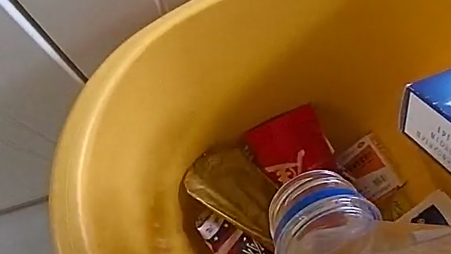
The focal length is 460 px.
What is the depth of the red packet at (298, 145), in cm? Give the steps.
True size ≈ 5.6 cm
Edges: (257, 164), (325, 134)
Size in pixels = √((325 - 257)² + (164 - 134)²) = 74 px
Distance = focal length · true size / size in pixels = 460 · 5.6 / 74 = 34.8 cm
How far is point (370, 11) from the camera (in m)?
0.22
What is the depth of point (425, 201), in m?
0.32
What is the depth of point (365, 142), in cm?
35.3
